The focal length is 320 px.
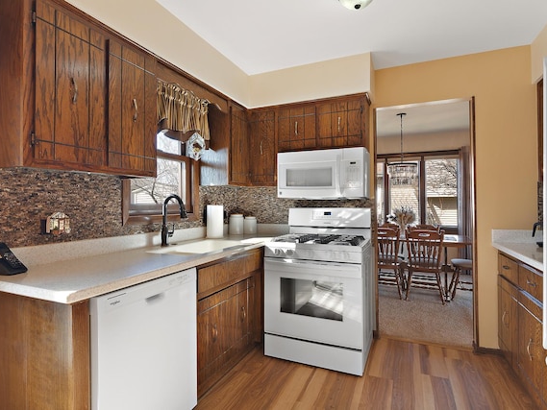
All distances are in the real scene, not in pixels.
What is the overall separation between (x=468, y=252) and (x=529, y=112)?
356cm

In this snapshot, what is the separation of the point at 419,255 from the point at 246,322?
2.64m

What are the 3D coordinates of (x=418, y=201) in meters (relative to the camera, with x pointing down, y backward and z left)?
(-0.07, -5.90, -2.73)

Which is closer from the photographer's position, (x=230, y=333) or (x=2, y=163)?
(x=2, y=163)

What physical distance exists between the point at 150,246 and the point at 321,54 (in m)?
2.12

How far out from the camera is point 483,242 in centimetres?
260

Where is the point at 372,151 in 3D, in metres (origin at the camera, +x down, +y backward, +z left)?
(-0.51, -2.96, -0.93)

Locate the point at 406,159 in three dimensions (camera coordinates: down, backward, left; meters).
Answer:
(-0.86, -5.97, -2.53)

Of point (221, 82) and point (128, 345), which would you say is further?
point (221, 82)

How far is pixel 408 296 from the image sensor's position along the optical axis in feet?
13.5

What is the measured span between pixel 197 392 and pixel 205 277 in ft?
2.26

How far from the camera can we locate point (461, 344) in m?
2.72

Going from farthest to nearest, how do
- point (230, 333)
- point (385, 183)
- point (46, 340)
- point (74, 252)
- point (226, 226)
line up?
1. point (385, 183)
2. point (226, 226)
3. point (230, 333)
4. point (74, 252)
5. point (46, 340)

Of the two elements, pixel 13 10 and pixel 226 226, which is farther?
pixel 226 226

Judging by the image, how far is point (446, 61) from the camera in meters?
2.73

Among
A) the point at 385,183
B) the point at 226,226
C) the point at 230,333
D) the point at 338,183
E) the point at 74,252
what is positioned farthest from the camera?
the point at 385,183

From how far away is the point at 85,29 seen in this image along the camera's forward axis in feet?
5.26

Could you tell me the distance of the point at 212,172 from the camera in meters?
2.88

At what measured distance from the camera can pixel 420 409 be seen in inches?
73.4

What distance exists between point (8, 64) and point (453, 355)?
133 inches

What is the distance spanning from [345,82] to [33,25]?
2.18 meters

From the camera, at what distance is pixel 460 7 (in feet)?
6.66

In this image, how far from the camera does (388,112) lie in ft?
14.5
